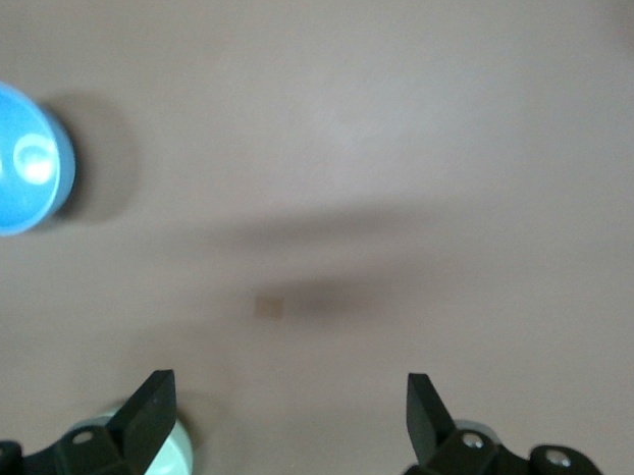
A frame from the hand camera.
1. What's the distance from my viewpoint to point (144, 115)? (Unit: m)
about 0.398 m
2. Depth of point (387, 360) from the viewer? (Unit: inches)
about 16.6 in
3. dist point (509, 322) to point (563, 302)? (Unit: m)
about 0.057 m
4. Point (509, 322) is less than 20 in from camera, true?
yes
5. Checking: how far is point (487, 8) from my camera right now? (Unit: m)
about 0.359 m
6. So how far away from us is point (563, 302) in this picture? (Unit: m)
about 0.397 m
